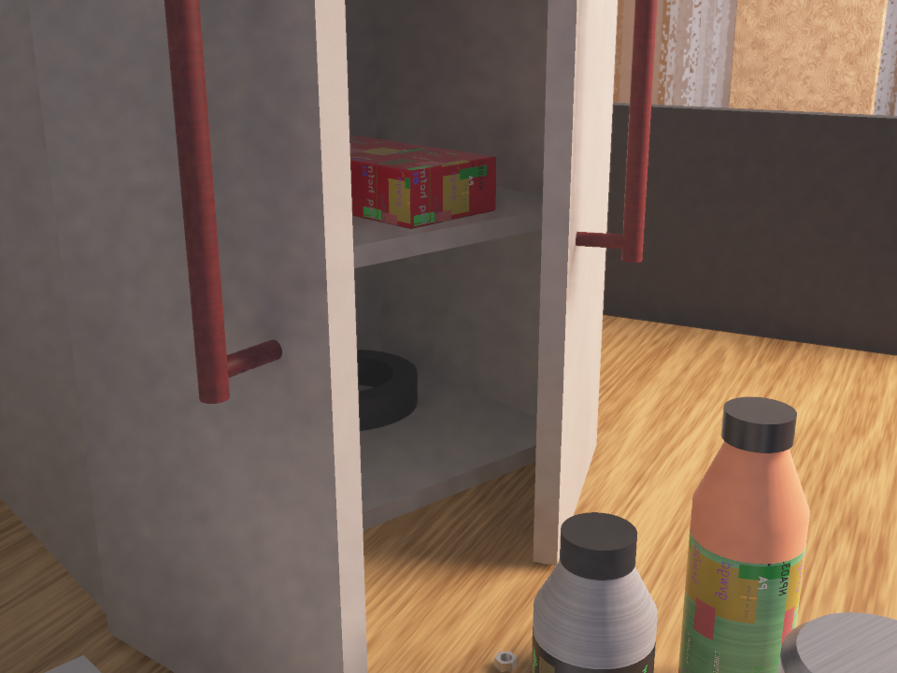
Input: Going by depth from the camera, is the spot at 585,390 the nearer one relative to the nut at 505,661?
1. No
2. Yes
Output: 1
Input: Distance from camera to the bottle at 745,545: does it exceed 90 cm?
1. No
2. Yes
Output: 1
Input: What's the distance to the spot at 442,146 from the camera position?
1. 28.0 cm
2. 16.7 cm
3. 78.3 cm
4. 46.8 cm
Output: 3
